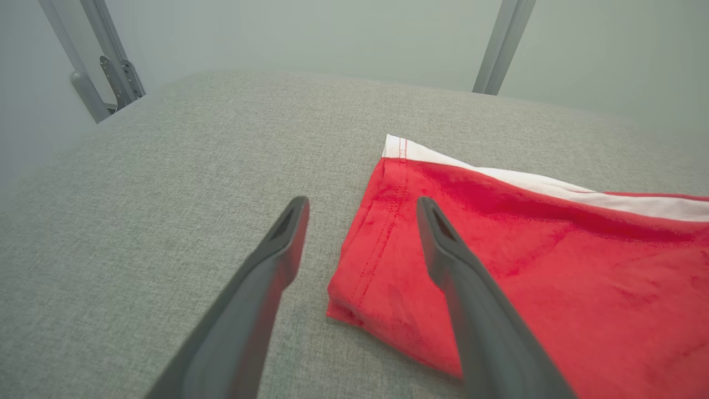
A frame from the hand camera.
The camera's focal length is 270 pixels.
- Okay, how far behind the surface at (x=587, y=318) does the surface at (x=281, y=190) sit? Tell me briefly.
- Roughly 71 mm.
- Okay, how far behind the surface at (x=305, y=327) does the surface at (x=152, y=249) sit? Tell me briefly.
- Roughly 25 mm.
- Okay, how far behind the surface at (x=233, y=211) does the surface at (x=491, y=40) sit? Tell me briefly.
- Roughly 414 mm.
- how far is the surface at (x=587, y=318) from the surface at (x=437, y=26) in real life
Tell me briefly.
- ~635 mm
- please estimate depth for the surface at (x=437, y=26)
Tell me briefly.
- About 596 mm from the camera.
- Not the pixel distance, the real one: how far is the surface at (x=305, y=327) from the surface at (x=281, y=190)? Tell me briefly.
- Somewhere around 102 mm.
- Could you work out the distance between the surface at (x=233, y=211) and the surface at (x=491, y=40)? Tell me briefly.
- 674 mm or so.
